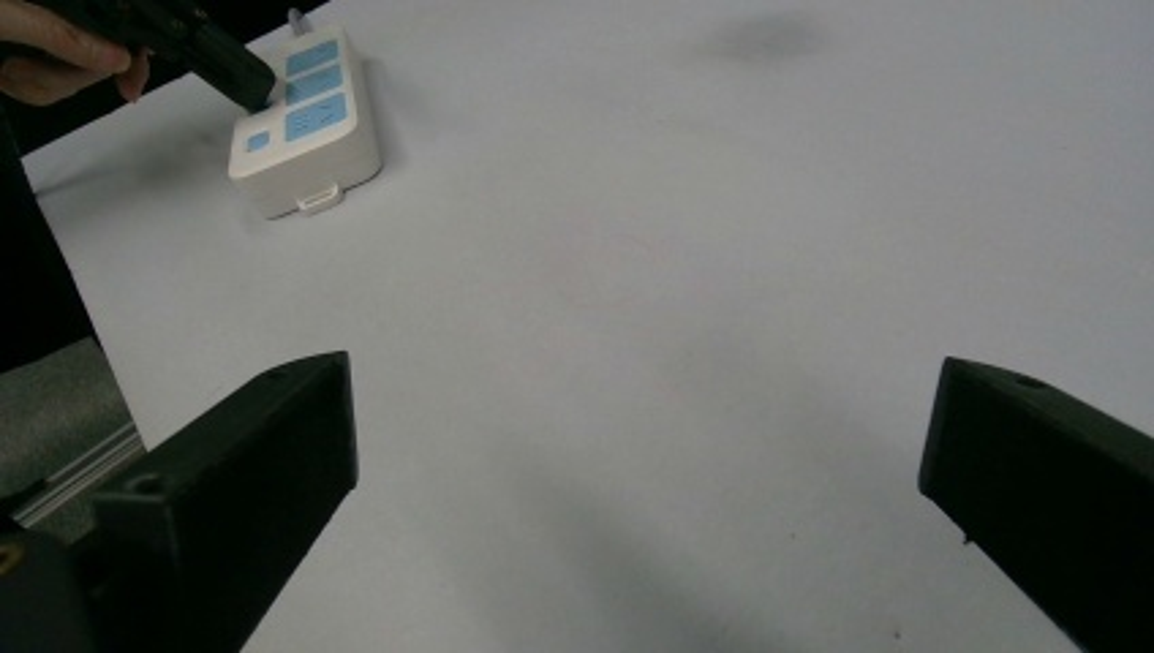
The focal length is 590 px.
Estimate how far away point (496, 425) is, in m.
0.196
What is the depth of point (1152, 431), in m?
0.144
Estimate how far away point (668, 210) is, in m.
0.237
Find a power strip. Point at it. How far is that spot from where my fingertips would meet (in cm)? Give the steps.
Where the fingertips would meet: at (622, 360), depth ~ 11.2 cm
Power strip: at (306, 153), depth ~ 28.6 cm
Ahead = object depth - fingertip depth = 28.6 - 11.2 = 17.4 cm
Right of the fingertips ~ -14.0 cm
Down from the fingertips ~ -9.0 cm
Straight-line distance = sqrt(ahead**2 + right**2 + down**2) = sqrt(17.4**2 + (-14.0)**2 + (-9.0)**2) = 24.1 cm
